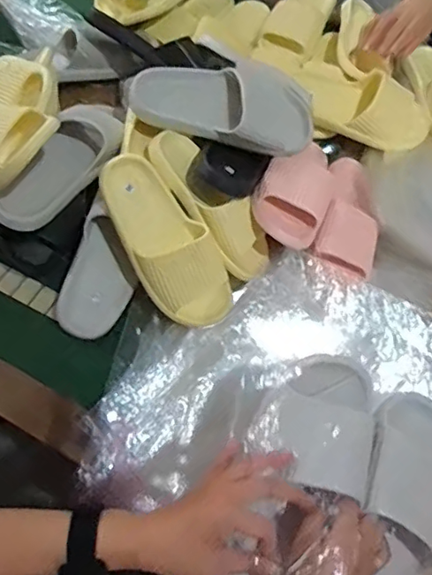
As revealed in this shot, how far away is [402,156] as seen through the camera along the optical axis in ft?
2.82

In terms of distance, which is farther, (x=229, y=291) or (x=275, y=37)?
(x=275, y=37)

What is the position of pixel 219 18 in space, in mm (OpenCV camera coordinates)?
(6, -483, 994)

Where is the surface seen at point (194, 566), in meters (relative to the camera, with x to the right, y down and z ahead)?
(-0.016, 0.216, 0.415)

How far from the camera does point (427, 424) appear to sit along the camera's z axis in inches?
21.82

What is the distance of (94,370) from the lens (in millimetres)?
740

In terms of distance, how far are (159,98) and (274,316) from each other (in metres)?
0.34

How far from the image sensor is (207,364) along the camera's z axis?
2.352 ft

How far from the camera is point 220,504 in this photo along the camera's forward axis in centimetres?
42.6

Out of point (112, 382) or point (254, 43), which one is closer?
point (112, 382)

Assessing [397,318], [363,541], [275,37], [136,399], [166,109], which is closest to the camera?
[363,541]

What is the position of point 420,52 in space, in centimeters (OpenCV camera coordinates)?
(34.5, -39.5, 92.4)

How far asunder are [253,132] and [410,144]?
28.8cm

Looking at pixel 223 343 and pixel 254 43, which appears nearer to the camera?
pixel 223 343

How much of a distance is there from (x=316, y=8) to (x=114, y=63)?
0.37m

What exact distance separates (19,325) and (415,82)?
29.16 inches

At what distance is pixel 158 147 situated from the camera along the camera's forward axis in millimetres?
758

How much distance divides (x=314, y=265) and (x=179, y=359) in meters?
0.23

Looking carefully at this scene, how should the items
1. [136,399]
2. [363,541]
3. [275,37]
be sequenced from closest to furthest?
1. [363,541]
2. [136,399]
3. [275,37]

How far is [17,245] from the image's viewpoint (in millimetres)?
809

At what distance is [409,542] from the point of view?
1.580 feet

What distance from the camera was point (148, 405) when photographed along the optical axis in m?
0.69

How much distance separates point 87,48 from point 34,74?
0.20 meters
